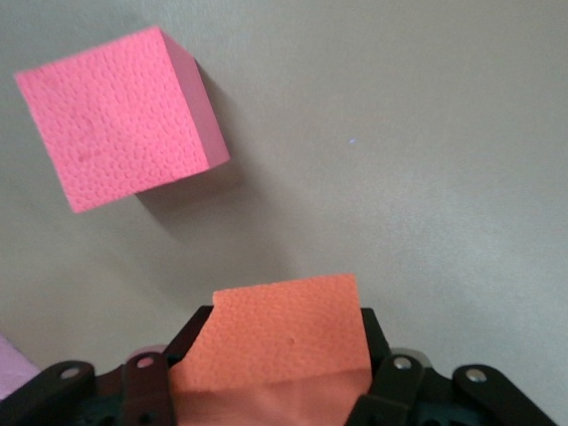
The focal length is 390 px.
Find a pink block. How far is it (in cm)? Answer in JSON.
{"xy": [122, 112], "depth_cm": 15.6}
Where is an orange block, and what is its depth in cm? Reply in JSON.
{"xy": [278, 358], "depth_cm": 11.0}
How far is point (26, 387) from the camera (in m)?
0.09
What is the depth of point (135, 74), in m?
0.15
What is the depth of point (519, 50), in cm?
22.1
